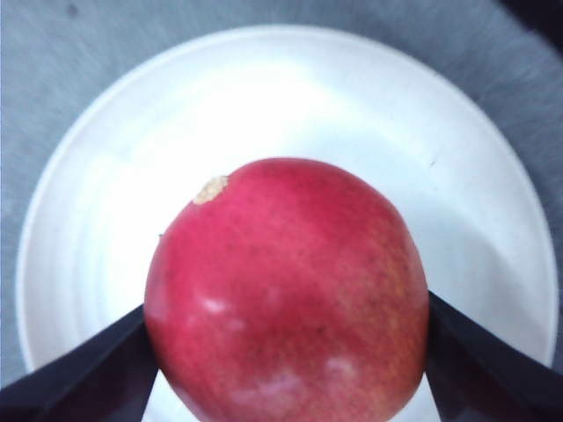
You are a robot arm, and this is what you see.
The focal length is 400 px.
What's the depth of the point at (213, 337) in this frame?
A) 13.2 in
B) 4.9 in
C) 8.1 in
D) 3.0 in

D)

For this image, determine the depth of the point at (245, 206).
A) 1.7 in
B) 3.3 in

B)

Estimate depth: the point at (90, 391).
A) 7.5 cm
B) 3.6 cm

A)

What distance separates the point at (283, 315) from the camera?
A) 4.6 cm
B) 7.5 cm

B)

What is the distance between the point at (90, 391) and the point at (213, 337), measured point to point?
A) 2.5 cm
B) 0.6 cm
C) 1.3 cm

A)

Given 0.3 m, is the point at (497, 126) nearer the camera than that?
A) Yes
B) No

A)

